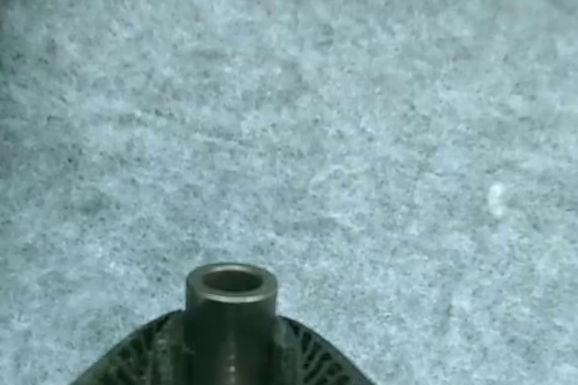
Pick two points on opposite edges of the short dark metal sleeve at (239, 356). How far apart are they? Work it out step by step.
Actual size ≈ 1.6 cm
Endpoints: (187, 355), (269, 358)
Size in pixels = √((269 − 187)² + (358 − 355)²) = 82 px
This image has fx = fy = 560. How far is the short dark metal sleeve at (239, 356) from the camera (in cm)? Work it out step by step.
Depth = focal length × actual size / size in pixels = 560 × 1.6 / 82 = 10.9 cm
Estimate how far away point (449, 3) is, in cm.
16.3
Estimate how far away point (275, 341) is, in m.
0.115
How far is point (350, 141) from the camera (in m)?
0.159
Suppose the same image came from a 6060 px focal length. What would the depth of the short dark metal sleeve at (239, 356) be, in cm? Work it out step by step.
Depth = focal length × actual size / size in pixels = 6060 × 1.6 / 82 = 118.2 cm
